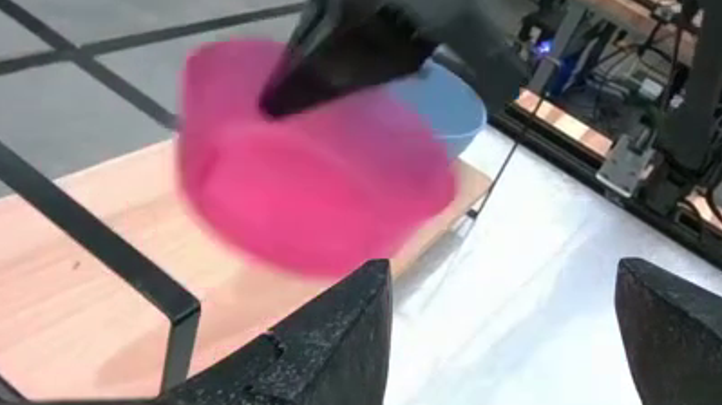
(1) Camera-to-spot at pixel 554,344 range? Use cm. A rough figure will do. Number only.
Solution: 49
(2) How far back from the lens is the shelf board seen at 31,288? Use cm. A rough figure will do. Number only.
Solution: 34
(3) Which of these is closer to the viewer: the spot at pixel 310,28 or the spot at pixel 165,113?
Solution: spot at pixel 310,28
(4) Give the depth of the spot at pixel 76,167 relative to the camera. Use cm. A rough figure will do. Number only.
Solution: 162
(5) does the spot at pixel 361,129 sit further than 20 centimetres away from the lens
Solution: yes
